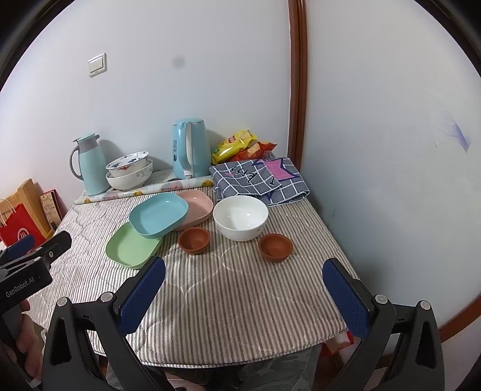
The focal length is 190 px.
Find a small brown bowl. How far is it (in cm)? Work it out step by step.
Pixel: (194, 239)
Edge pixels: (177, 240), (210, 240)
Apparent size = 210 - 177 = 33 px
Physical size ≈ 7.2 cm
Distance from the camera = focal length · physical size / apparent size = 190 · 7.2 / 33 = 41.5 cm
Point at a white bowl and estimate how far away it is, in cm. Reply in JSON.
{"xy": [240, 217], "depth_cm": 45.3}
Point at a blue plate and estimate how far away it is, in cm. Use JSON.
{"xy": [159, 215], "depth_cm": 42.8}
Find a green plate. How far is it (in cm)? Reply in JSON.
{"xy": [129, 247], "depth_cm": 38.6}
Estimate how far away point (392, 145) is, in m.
0.301
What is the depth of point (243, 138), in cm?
63.9
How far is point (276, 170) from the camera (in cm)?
57.3
